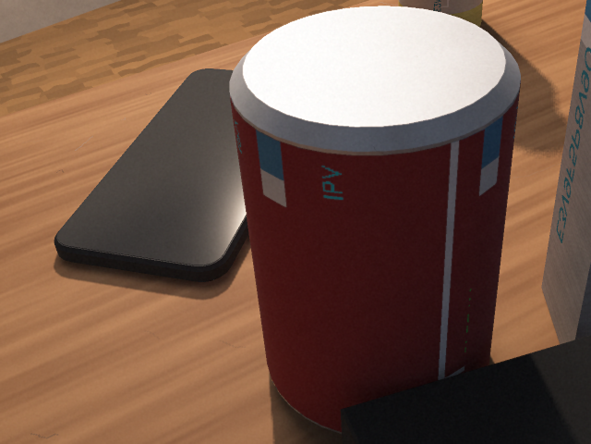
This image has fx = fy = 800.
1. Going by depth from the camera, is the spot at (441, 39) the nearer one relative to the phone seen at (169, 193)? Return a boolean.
true
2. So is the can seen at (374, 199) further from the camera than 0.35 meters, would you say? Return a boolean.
false
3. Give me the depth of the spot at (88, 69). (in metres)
2.318
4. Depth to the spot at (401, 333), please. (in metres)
0.211
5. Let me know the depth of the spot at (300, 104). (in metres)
0.187
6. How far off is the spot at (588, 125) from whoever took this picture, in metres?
0.225
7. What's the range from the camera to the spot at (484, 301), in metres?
0.222
